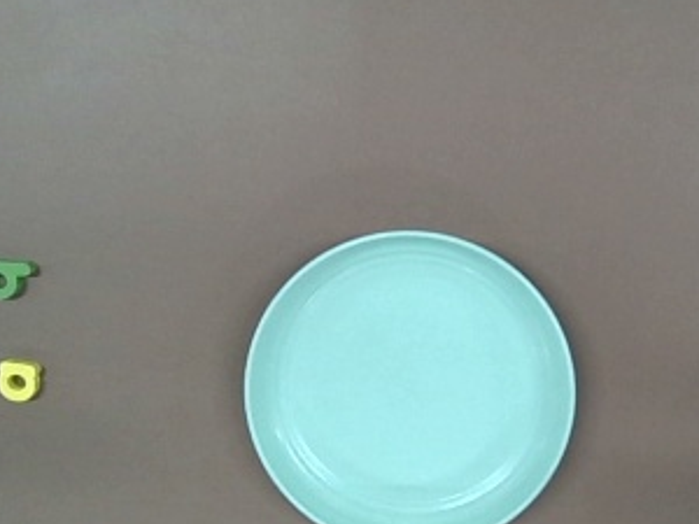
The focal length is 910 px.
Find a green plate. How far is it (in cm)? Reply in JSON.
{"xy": [413, 390], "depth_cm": 56.0}
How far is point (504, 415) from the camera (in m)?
0.559
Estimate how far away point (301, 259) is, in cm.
55.6
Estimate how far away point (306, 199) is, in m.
0.551
